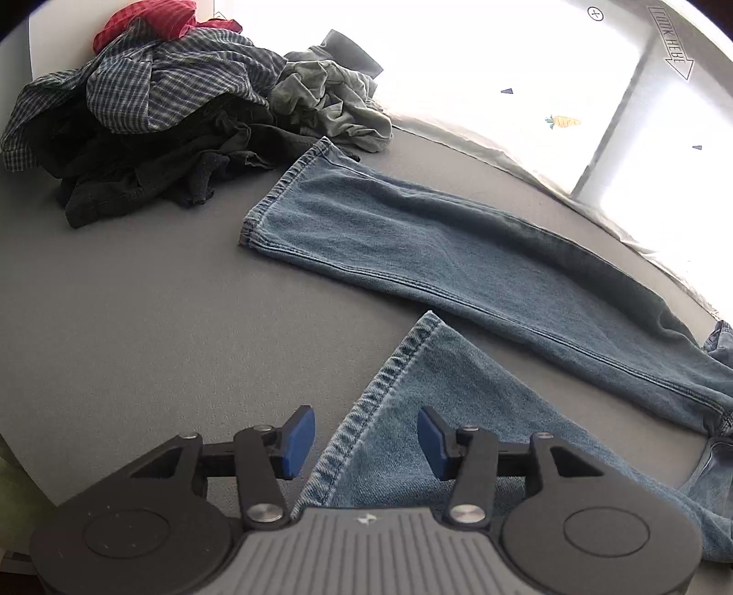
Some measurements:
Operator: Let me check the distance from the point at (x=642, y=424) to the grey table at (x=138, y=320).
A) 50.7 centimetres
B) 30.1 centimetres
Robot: A
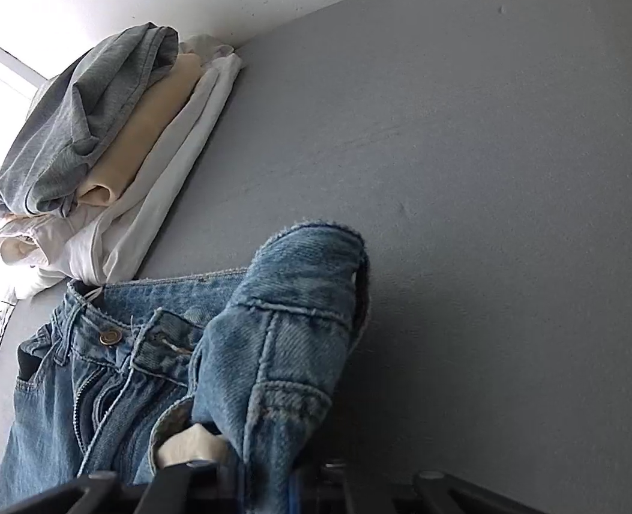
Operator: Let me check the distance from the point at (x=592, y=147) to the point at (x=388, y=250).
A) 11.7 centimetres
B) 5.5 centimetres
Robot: A
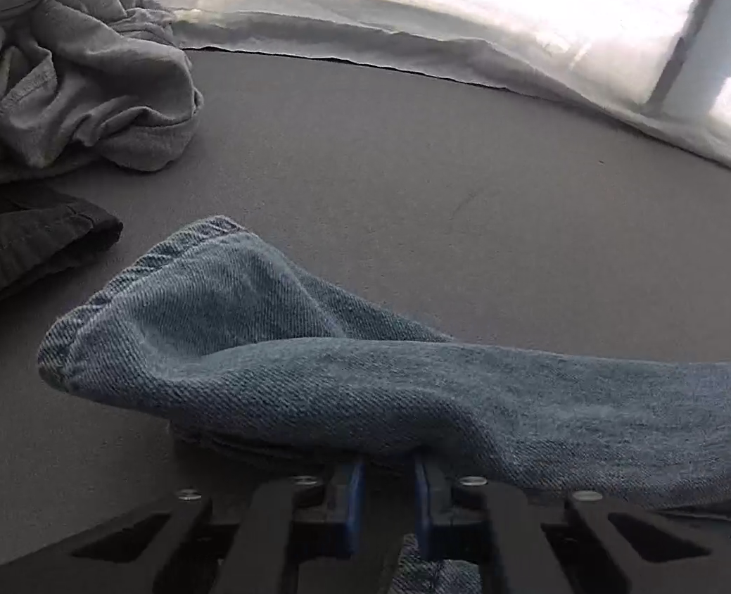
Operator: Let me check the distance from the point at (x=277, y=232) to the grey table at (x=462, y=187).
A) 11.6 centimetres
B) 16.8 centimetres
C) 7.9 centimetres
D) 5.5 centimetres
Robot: A
